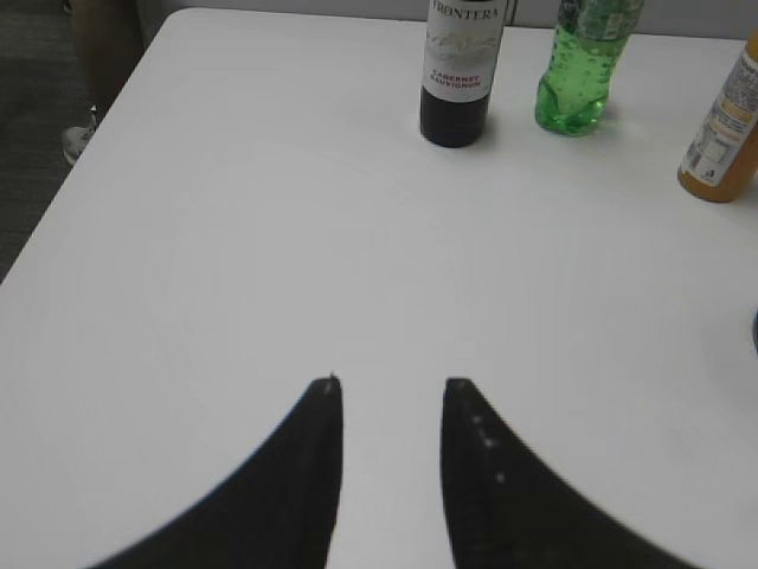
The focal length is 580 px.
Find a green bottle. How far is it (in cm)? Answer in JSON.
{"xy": [584, 65], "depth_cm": 49.3}
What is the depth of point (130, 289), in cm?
43.0
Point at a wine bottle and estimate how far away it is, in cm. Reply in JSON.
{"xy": [460, 65], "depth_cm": 46.8}
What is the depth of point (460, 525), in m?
0.098
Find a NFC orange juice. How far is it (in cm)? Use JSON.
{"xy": [724, 125], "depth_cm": 43.8}
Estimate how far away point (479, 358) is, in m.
0.390
